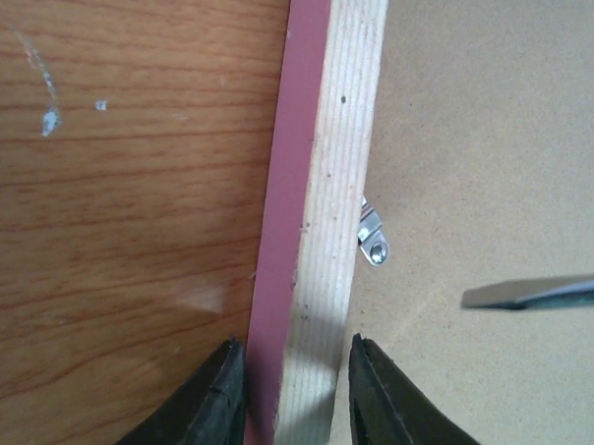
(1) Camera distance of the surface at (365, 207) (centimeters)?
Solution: Depth: 10.5 centimeters.
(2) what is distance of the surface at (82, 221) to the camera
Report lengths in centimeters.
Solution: It's roughly 7.7 centimeters from the lens.
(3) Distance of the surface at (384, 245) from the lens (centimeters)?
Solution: 11.1 centimeters, roughly.
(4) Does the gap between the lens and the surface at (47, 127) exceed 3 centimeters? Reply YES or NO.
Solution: YES
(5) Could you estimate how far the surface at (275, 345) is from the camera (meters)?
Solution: It's about 0.081 meters away.
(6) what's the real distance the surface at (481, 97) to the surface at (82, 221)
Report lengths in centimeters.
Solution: ~12.0 centimeters
